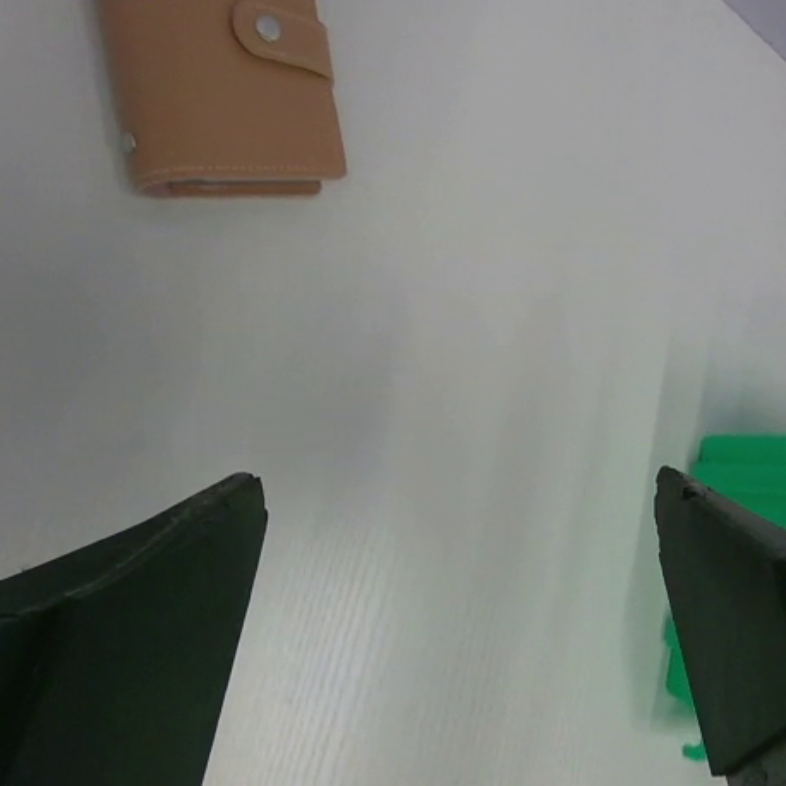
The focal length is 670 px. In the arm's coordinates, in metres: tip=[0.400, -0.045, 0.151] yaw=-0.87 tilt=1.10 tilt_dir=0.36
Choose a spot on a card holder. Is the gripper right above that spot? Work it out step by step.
Card holder: at (220, 74)
Spot straight below the gripper: (272, 489)
Error right in the picture: about -0.034 m
Error up in the picture: about 0.145 m
Picture right, in the arm's axes = (cos(yaw), sin(yaw)) = (cos(-0.87), sin(-0.87)) = (0.645, -0.764)
Picture up, in the arm's axes = (-sin(yaw), cos(yaw)) = (0.764, 0.645)
Move = error right * picture right + error up * picture up = -0.034 * (0.645, -0.764) + 0.145 * (0.764, 0.645) = (0.089, 0.120) m
Target = tip + move = (0.400, -0.045) + (0.089, 0.120) = (0.489, 0.075) m
Length of the move = sqrt(0.089^2 + 0.120^2) = 0.149 m
Lined up (within 0.02 m)? 0.149 >= 0.02, so no
